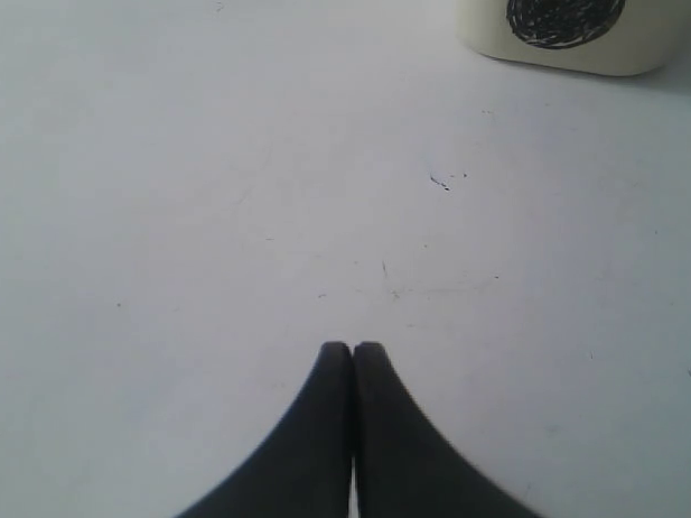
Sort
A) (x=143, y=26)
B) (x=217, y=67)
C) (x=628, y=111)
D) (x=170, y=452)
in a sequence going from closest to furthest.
1. (x=170, y=452)
2. (x=628, y=111)
3. (x=217, y=67)
4. (x=143, y=26)

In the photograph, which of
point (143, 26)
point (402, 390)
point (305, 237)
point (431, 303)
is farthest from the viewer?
point (143, 26)

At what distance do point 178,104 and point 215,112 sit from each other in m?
0.03

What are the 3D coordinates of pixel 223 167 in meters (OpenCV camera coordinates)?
(-0.071, -0.053, 0.318)

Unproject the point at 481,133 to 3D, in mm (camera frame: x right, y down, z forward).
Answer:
(84, -78, 341)

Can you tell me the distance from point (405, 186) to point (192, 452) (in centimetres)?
17.5

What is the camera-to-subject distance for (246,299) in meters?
0.26

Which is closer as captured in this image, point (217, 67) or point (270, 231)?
point (270, 231)

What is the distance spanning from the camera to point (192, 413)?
222mm

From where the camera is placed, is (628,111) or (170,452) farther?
(628,111)

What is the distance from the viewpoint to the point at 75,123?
34.2cm

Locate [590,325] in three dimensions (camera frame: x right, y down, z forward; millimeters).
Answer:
(110, 30, 251)

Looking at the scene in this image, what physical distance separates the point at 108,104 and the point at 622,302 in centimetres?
32.1

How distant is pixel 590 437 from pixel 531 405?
2.4cm

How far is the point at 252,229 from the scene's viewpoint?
0.29m

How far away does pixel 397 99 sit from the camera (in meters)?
0.36

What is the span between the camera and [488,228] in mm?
289

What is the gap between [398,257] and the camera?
0.902ft

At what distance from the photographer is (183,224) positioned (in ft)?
0.94

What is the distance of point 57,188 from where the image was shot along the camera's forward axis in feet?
1.00

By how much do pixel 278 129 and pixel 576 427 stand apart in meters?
0.23

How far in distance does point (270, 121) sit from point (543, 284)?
7.55 inches

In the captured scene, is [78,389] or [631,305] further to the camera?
[631,305]
